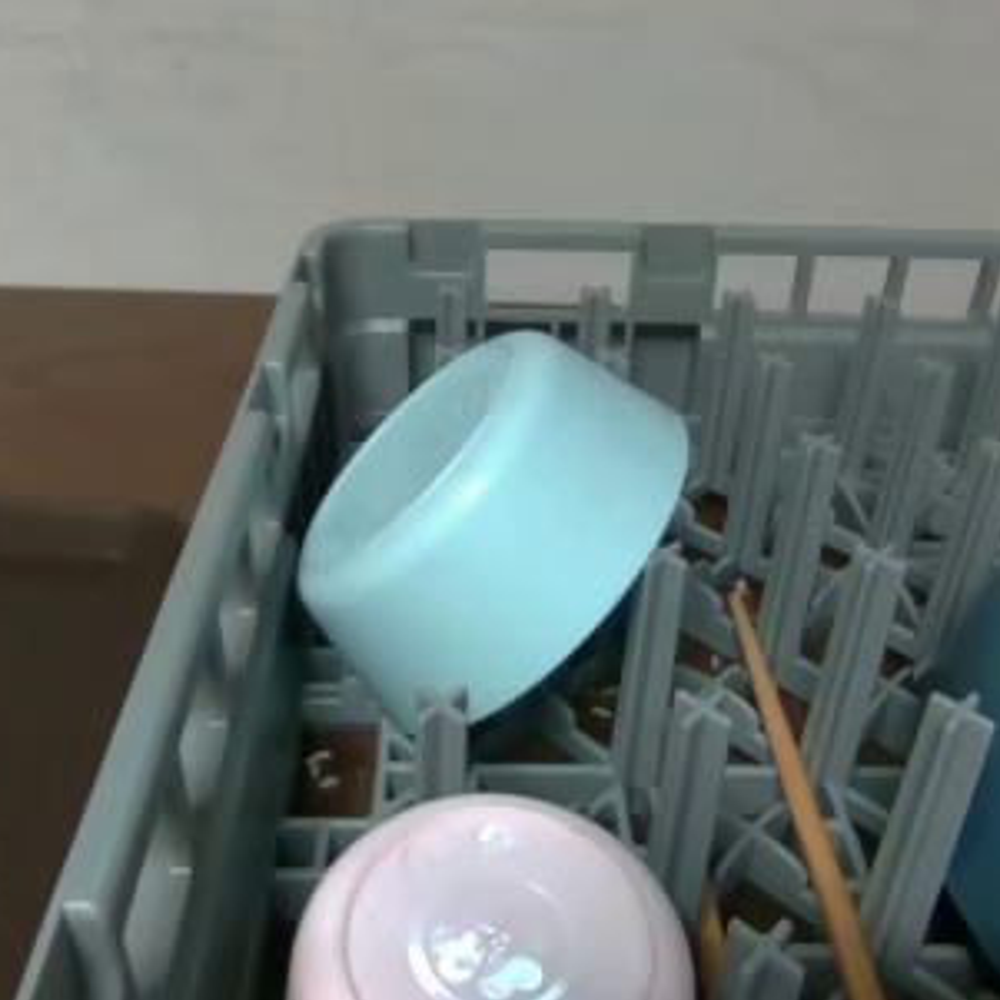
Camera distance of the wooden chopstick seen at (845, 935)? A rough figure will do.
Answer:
Roughly 25 cm from the viewpoint.
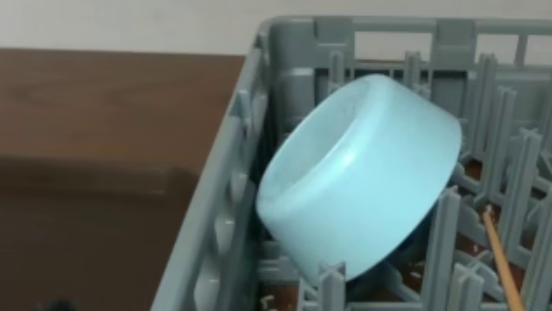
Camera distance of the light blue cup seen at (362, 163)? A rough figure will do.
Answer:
Roughly 25 cm from the viewpoint.
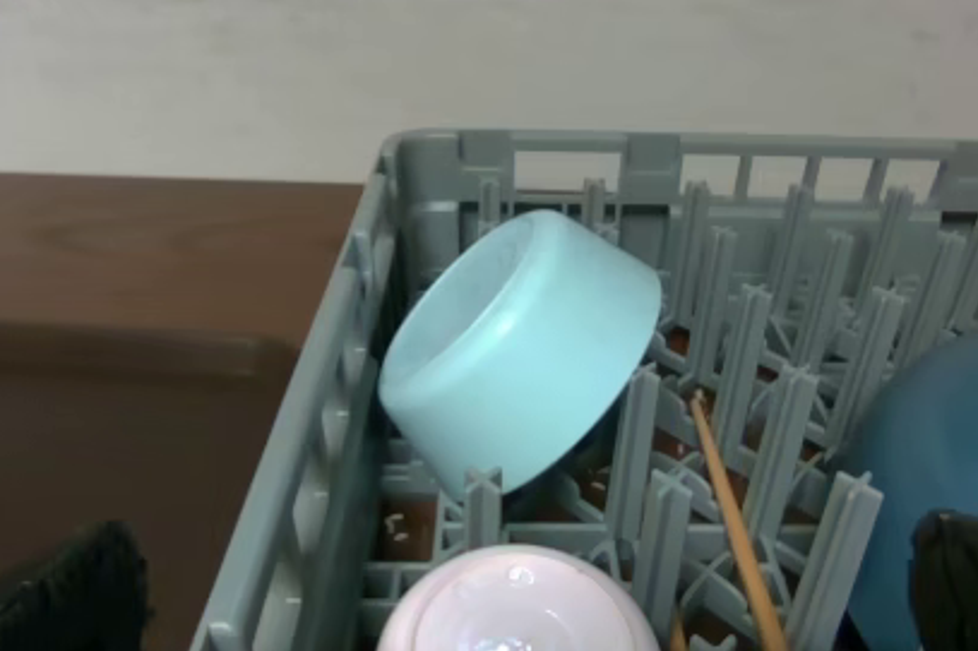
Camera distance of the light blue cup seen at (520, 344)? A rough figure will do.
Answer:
Roughly 25 cm from the viewpoint.
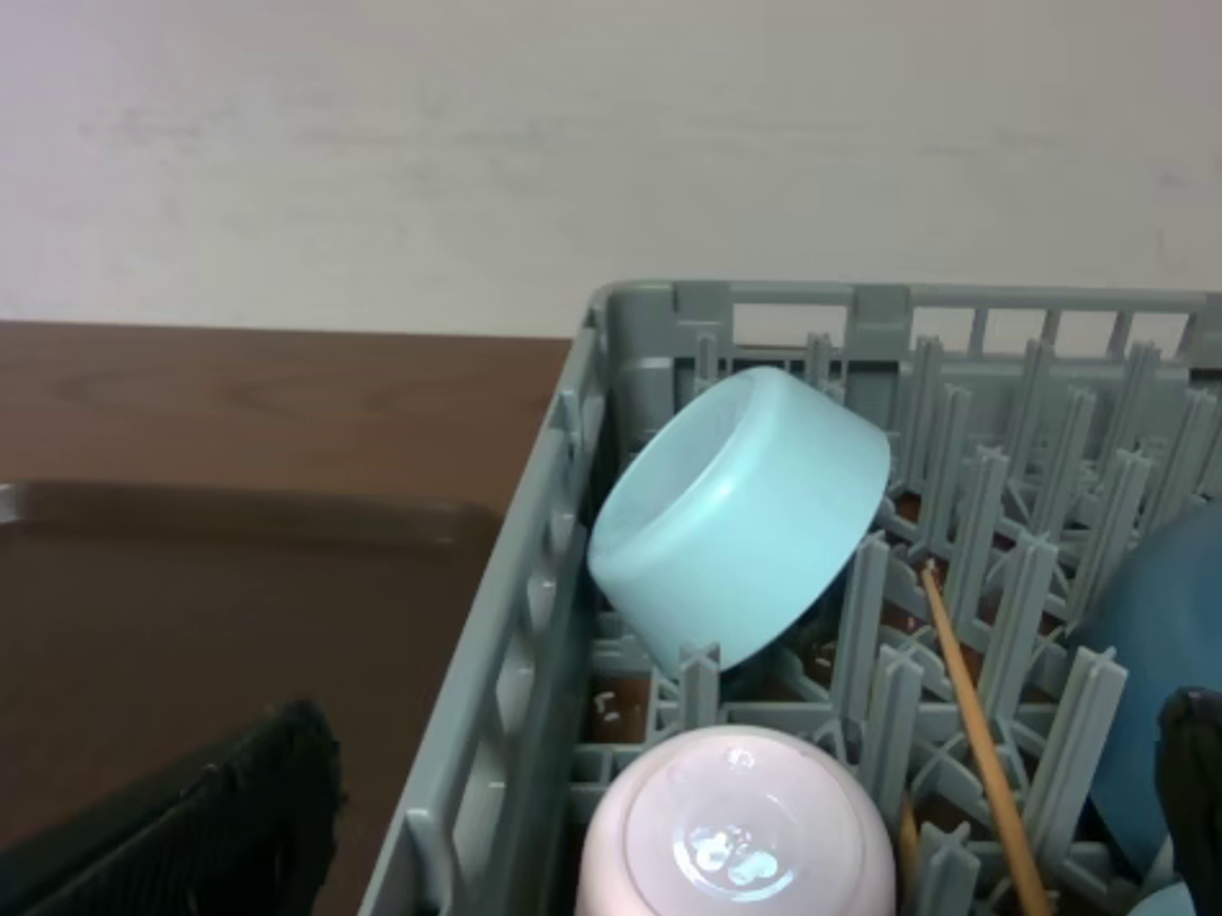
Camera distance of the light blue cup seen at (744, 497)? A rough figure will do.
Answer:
Roughly 25 cm from the viewpoint.
